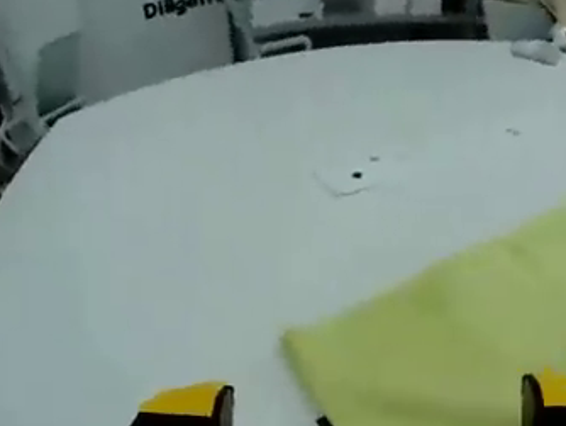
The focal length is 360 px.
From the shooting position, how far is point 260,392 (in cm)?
17.6

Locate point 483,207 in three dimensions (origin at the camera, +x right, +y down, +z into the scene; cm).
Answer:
(16.6, -0.5, 26.6)

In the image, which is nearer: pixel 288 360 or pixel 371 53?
pixel 288 360

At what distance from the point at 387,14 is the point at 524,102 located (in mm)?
1799

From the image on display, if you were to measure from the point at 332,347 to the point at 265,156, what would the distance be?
0.247 meters

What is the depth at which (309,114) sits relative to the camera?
0.474 meters

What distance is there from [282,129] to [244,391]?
32.9 cm

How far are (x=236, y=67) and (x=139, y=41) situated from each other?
168.6cm

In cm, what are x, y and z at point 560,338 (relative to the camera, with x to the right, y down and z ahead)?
(15.5, 7.4, 15.2)

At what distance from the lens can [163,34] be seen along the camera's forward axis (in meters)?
2.052

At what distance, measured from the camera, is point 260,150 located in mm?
403

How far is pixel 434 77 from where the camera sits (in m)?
0.576

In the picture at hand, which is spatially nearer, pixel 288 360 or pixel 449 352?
pixel 449 352

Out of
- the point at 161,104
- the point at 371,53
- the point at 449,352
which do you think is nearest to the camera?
the point at 449,352

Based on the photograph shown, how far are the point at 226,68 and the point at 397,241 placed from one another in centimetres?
66.9

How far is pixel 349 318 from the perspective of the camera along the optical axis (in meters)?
0.200

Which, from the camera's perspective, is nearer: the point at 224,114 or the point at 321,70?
the point at 224,114

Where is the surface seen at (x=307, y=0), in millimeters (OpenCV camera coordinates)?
(85, -1255, 1877)

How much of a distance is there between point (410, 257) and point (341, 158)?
15.5 cm

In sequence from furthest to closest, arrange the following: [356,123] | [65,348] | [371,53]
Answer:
[371,53] > [356,123] > [65,348]

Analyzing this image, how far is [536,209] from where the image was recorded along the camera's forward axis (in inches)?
9.97

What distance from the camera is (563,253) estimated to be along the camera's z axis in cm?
20.3

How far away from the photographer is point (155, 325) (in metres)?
0.224
